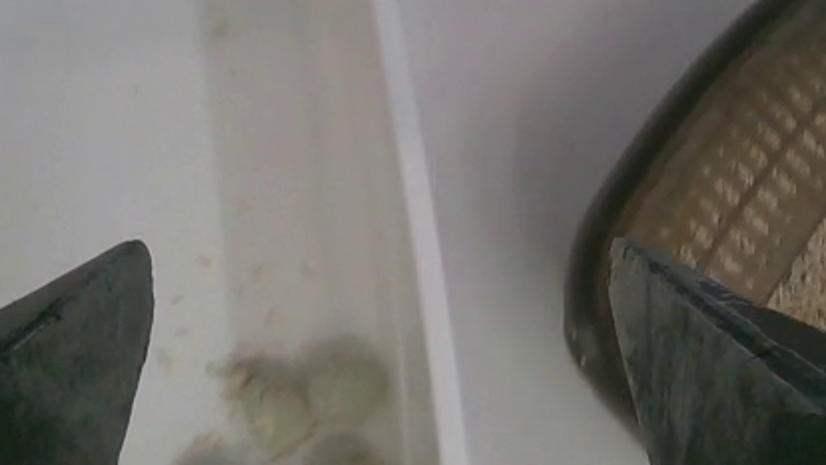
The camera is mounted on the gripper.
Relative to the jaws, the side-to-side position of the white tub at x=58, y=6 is 157 mm left.
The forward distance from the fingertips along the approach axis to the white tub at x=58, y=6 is 219 mm.
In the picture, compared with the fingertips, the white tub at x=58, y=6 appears higher.
